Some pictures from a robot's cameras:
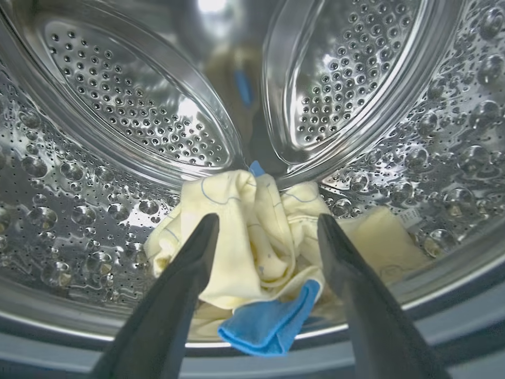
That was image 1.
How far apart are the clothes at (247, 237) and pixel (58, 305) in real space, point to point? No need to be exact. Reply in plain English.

Taking depth into account, the clothes at (247, 237) and pixel (58, 305) are 5 inches apart.

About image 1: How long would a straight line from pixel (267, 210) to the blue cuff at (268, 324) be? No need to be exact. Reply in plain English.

distance from pixel (267, 210) to the blue cuff at (268, 324) is roughly 4 inches

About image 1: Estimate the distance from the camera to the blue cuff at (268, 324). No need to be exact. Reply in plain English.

Relative to the camera, the blue cuff at (268, 324) sits at a depth of 6 inches.

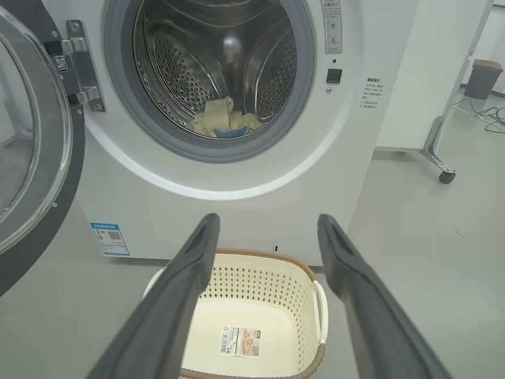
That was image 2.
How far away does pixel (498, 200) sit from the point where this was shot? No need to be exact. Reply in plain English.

Pixel (498, 200) lies at roughly 37 inches from the camera.

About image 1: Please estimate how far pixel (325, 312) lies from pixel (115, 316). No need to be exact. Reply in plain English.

The distance separating pixel (325, 312) and pixel (115, 316) is roughly 5 inches.

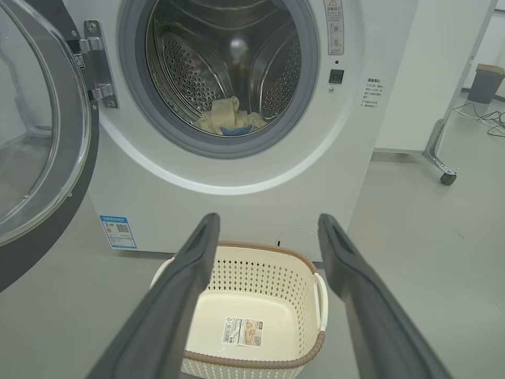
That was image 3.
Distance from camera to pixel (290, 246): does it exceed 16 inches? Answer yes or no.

yes

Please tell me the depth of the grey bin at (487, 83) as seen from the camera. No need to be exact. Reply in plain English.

From the viewpoint of this photo, the grey bin at (487, 83) is 98 inches away.

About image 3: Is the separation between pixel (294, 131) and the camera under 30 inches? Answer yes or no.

yes

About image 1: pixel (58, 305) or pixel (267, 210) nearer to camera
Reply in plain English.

When pixel (58, 305) and pixel (267, 210) are compared by distance to the camera, the closer is pixel (58, 305).

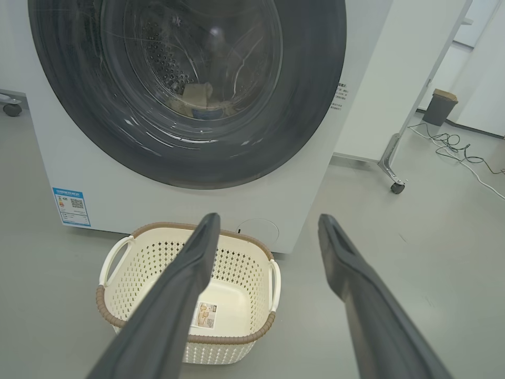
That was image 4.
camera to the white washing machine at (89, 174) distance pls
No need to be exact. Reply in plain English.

The white washing machine at (89, 174) lies at roughly 22 inches from the camera.

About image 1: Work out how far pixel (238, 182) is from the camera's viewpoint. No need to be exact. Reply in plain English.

The range from the camera to pixel (238, 182) is 8 inches.

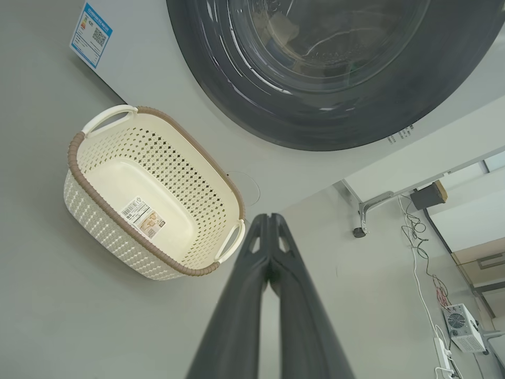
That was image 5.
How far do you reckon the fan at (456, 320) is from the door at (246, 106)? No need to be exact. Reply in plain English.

The 3D distance between the fan at (456, 320) and the door at (246, 106) comes to 99 inches.

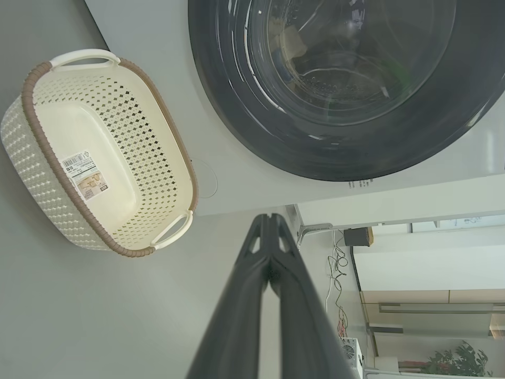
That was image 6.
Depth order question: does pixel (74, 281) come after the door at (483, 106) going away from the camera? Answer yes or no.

yes

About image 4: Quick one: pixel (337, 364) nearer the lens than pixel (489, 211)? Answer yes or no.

yes

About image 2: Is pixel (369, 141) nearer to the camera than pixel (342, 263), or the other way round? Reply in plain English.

Between pixel (342, 263) and pixel (369, 141), the one that comes first in depth is pixel (342, 263).

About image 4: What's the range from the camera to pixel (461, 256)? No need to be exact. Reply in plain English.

The depth at pixel (461, 256) is 35 inches.

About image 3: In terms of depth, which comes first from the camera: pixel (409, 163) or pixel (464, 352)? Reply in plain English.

Out of pixel (409, 163) and pixel (464, 352), closest to the camera is pixel (464, 352).

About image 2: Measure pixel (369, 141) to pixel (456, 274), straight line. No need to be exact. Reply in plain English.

Measured in 3D, the distance from pixel (369, 141) to pixel (456, 274) is 20 inches.

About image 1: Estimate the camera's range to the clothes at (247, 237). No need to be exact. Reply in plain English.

The clothes at (247, 237) sit 8 inches from the camera.

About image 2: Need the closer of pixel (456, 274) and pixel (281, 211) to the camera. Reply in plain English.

Of pixel (456, 274) and pixel (281, 211), nearest the camera position is pixel (281, 211).

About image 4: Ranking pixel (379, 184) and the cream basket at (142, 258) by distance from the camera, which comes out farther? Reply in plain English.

Comparing the cream basket at (142, 258) and pixel (379, 184), the more distant object is pixel (379, 184).

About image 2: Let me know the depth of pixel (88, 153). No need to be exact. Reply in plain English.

The range from the camera to pixel (88, 153) is 19 inches.

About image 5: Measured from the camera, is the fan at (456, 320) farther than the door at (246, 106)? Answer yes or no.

yes

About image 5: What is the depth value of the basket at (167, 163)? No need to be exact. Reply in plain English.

As far as I can tell, the basket at (167, 163) is 22 inches from the camera.

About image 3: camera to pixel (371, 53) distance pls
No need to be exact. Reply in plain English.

The depth at pixel (371, 53) is 15 inches.

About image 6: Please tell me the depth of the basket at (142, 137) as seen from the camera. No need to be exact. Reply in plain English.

The basket at (142, 137) lies at roughly 20 inches from the camera.

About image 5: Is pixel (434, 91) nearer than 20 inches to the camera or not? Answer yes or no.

yes

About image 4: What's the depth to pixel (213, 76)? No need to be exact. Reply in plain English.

The distance between the camera and pixel (213, 76) comes out to 18 inches.

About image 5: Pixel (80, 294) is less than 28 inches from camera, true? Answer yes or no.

yes

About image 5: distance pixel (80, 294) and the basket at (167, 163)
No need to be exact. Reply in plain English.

A string stretched from pixel (80, 294) to the basket at (167, 163) would measure 11 inches.

